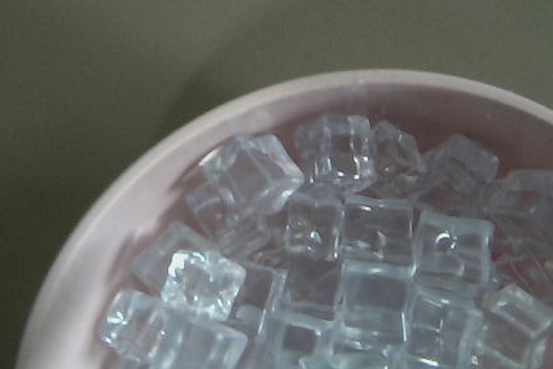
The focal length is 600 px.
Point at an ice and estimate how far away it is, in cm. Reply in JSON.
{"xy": [376, 224], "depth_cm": 20.2}
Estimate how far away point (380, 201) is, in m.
0.205
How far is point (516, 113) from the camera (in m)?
0.164
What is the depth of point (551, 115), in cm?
16.1
